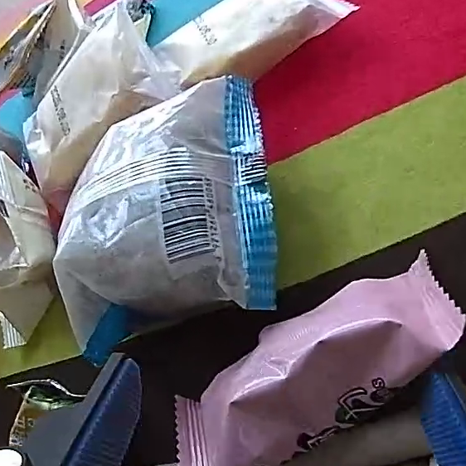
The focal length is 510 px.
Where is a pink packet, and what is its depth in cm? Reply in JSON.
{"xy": [317, 370], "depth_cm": 10.8}
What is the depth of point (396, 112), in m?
0.157
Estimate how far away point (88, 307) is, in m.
0.148
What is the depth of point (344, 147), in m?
0.161
